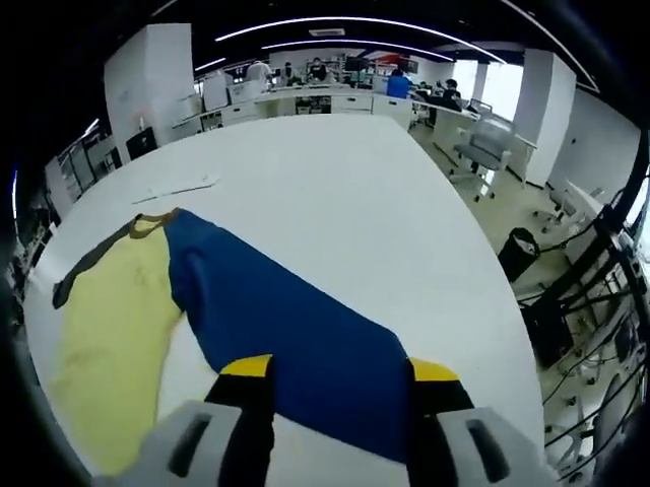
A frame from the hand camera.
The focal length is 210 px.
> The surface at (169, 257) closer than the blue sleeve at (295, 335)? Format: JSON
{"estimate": false}
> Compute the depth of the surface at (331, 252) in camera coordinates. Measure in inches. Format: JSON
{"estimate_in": 9.2}
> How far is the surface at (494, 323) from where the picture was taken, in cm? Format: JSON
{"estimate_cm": 17.0}
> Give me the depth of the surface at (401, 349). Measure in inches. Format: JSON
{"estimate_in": 6.1}
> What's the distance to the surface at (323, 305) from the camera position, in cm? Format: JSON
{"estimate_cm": 18.5}
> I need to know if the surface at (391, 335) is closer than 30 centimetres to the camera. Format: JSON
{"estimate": true}
